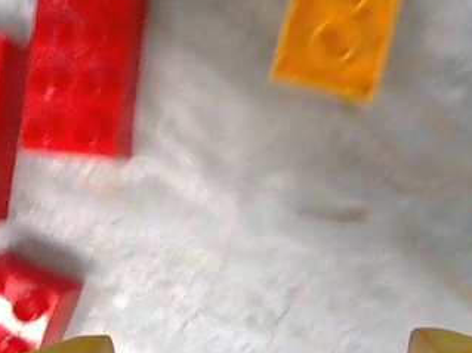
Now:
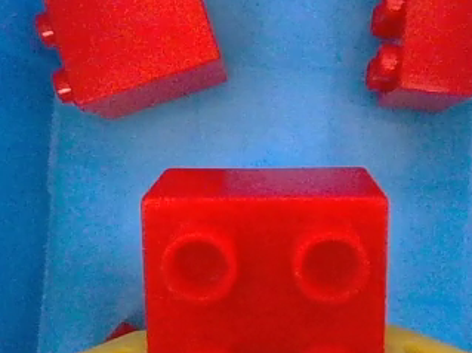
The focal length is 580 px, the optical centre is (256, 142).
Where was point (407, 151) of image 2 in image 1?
out of view
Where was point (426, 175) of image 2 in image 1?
out of view
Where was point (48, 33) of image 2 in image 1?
out of view
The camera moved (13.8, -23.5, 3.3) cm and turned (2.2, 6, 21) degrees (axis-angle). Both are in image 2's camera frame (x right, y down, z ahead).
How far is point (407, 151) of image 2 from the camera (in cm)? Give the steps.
In image 1: out of view, so can't triangulate
Estimated depth ~ 17.3 cm
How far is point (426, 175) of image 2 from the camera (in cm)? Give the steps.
In image 1: out of view, so can't triangulate
Estimated depth ~ 17.3 cm
